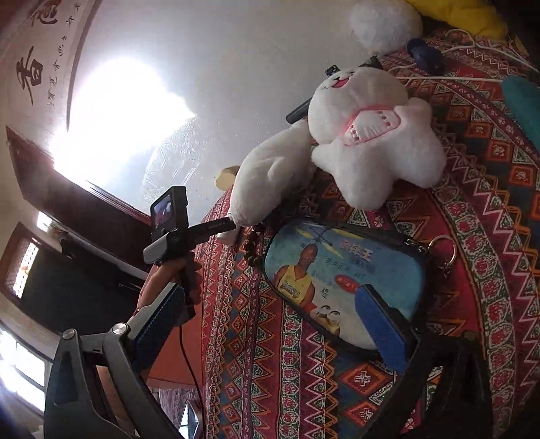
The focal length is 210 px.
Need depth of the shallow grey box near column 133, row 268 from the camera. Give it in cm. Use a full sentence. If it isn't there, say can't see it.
can't see it
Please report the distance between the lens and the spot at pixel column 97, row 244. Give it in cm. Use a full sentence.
In this image, the depth of the spot at pixel column 97, row 244 is roughly 133.9 cm.
